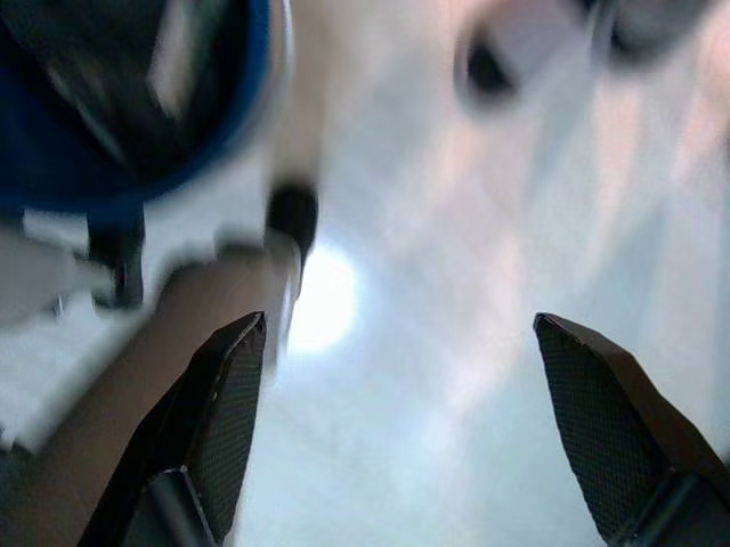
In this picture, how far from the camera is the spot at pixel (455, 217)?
Around 579 millimetres.
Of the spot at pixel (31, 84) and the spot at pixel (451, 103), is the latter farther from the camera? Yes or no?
Yes.
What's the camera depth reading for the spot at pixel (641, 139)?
Around 561 millimetres.
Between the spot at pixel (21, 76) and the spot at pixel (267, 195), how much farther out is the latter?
Around 183 millimetres.
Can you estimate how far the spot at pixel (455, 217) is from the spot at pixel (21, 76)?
Around 460 millimetres.
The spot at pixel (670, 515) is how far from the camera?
Around 69 millimetres.
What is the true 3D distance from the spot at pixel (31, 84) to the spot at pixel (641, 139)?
Around 648 millimetres.
